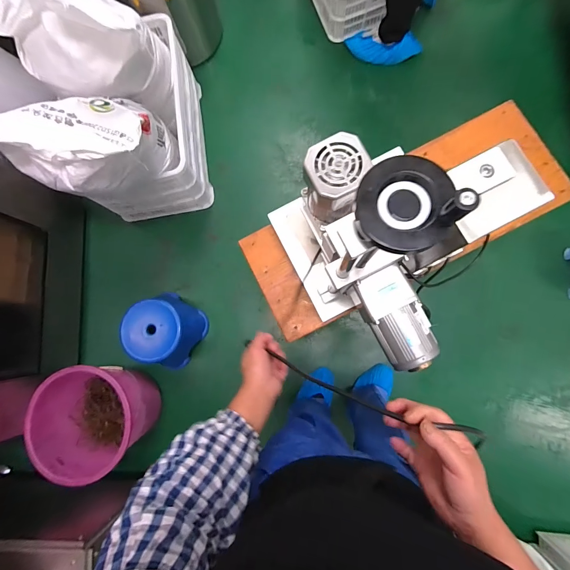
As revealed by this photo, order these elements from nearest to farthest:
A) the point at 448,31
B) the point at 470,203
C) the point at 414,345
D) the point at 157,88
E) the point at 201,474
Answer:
1. the point at 470,203
2. the point at 201,474
3. the point at 414,345
4. the point at 157,88
5. the point at 448,31

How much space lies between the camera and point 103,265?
1.453m

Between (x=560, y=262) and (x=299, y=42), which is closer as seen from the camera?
(x=560, y=262)

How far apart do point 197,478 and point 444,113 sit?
1427mm

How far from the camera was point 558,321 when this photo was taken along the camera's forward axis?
1258mm

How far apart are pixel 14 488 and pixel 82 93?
1698mm

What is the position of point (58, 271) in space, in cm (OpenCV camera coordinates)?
(-89.7, -5.4, 127.1)

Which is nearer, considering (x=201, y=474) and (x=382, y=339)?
(x=201, y=474)

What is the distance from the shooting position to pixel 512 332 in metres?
1.335

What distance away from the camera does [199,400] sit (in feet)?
4.340

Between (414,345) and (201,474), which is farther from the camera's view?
(414,345)

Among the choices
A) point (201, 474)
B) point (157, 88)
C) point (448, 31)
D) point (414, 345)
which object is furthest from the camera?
point (448, 31)

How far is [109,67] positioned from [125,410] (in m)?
1.015

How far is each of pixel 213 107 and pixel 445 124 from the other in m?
0.969

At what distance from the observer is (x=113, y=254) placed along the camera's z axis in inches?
57.49

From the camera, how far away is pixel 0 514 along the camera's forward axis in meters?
1.439

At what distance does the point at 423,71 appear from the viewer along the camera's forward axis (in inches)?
58.63

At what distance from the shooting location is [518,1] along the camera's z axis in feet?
4.988

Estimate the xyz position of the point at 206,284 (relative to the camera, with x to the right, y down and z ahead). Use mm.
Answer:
(-343, -1, 1397)

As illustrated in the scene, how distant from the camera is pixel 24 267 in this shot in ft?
4.648

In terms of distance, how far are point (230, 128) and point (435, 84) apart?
3.048 ft

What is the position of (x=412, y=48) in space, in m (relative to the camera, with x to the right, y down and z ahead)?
(0.536, -0.996, 1.351)

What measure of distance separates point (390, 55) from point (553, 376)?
144.9cm
